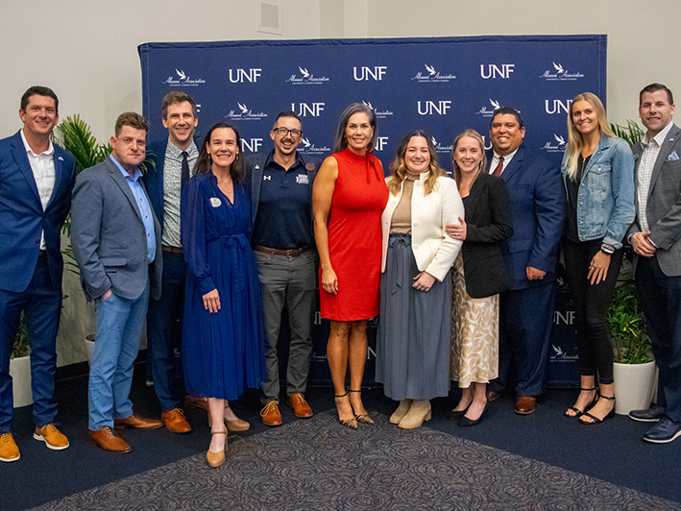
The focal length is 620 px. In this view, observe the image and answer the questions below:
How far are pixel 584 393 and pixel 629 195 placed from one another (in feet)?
3.90

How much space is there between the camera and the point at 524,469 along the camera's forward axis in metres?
2.84

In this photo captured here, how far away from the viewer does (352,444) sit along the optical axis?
10.4 ft

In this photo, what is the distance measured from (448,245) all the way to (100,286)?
1.76 m

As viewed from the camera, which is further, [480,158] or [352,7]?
[352,7]

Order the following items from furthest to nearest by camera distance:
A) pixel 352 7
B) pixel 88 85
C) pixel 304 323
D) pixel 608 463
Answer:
pixel 352 7 → pixel 88 85 → pixel 304 323 → pixel 608 463

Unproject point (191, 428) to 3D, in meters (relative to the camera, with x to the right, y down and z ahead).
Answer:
(-0.83, 0.97, 3.43)

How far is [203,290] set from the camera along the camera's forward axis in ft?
9.54

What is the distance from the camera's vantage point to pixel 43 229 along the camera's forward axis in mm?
3127

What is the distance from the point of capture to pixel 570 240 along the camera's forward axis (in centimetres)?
349

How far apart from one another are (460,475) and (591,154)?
6.12 feet

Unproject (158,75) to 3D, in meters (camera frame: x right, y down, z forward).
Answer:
(-1.22, -1.20, 4.12)

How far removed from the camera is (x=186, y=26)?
16.4 feet

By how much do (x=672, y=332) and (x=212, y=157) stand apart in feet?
8.35

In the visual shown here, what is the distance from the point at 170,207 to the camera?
3396mm

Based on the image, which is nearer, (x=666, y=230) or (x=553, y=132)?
(x=666, y=230)

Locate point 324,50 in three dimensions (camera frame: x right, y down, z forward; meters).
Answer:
(-0.11, -1.37, 4.12)

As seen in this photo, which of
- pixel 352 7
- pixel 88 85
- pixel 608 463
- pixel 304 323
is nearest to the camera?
pixel 608 463

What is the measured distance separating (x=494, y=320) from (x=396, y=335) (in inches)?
22.7

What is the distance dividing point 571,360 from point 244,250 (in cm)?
235

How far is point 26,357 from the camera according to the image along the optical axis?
3.82 meters

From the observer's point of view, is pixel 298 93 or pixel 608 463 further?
pixel 298 93

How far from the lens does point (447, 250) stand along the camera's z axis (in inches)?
128
